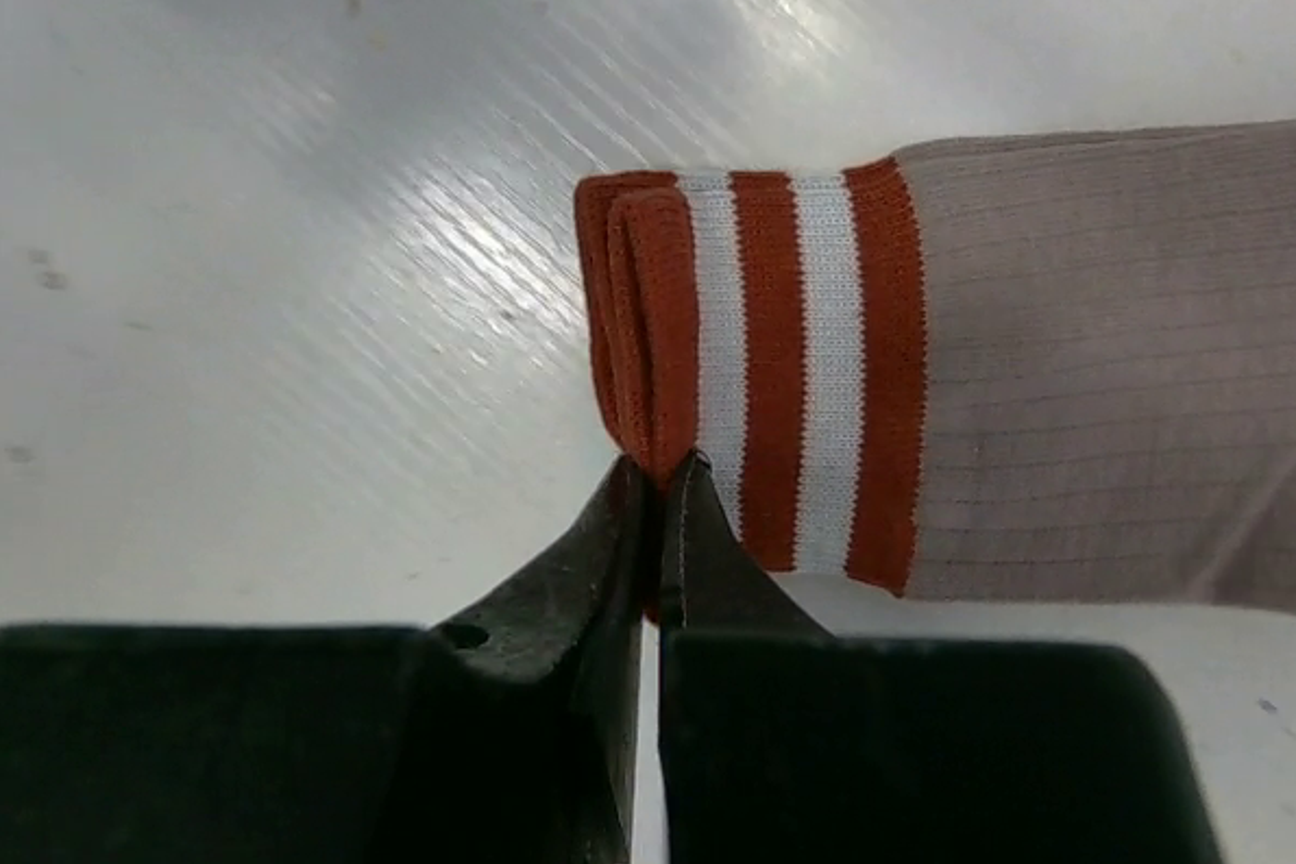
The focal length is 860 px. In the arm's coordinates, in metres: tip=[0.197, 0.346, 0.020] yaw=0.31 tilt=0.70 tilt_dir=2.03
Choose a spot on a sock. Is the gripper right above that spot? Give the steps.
Sock: at (1020, 366)
Spot straight below the gripper: (671, 464)
Error right in the image ~ 0.061 m
Error up in the image ~ 0.020 m
Image right, in the arm's axes = (cos(yaw), sin(yaw)) = (cos(0.31), sin(0.31)) = (0.952, 0.305)
Image up, in the arm's axes = (-sin(yaw), cos(yaw)) = (-0.305, 0.952)
Move = error right * image right + error up * image up = 0.061 * (0.952, 0.305) + 0.020 * (-0.305, 0.952) = (0.052, 0.038) m
Goal = tip + move = (0.197, 0.346) + (0.052, 0.038) = (0.249, 0.384) m
Length of the move = sqrt(0.052**2 + 0.038**2) = 0.064 m
Lined up (within 0.02 m)? 0.064 >= 0.02, so no
